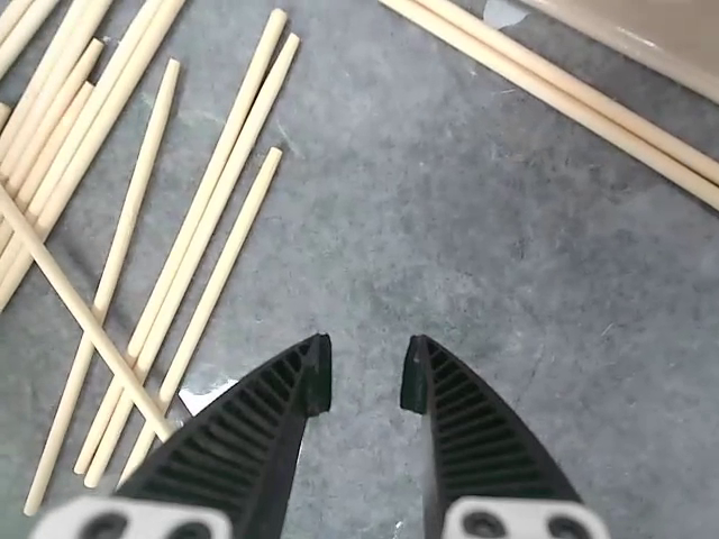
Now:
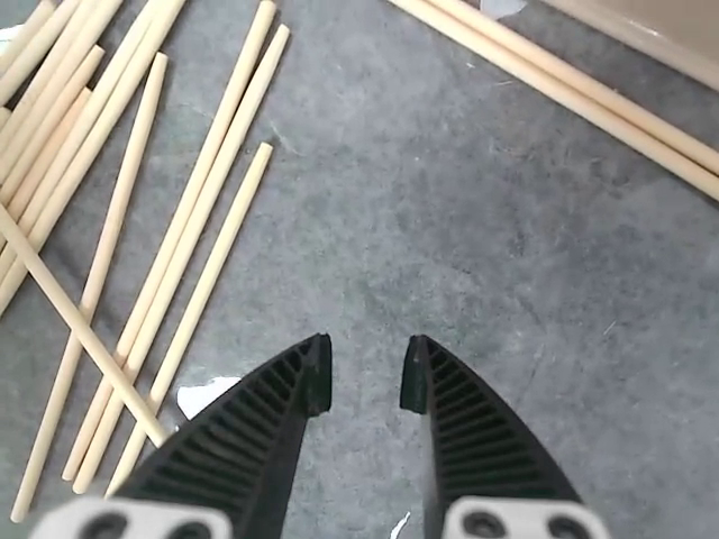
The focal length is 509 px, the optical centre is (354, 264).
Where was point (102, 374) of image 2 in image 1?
[113, 374]
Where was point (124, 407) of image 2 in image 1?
[133, 406]
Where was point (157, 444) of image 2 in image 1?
[163, 442]
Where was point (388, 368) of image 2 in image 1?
[392, 367]
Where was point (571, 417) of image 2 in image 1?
[570, 415]
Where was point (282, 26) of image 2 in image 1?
[292, 35]
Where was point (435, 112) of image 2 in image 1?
[439, 119]
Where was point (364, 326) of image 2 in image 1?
[369, 325]
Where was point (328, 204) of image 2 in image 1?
[335, 208]
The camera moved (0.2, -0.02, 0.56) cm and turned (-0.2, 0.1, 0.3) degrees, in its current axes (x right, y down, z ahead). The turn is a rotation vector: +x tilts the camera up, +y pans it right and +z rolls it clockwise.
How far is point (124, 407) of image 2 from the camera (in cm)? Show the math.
In image 1: (133, 406)
Lens distortion: small
Corrected for the turn = (133, 406) rotated by (0.2, -0.1, -0.3) degrees = (133, 405)
Disparity in x = 133 - 124 = 9 px, too small to triangulate
Depth by eye ~ 19.8 cm
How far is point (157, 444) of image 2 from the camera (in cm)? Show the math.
In image 1: (163, 442)
Lens distortion: small
Corrected for the turn = (163, 442) rotated by (0.2, -0.1, -0.3) degrees = (163, 441)
Disparity in x = 163 - 157 = 6 px, too small to triangulate
Depth by eye ~ 19.3 cm
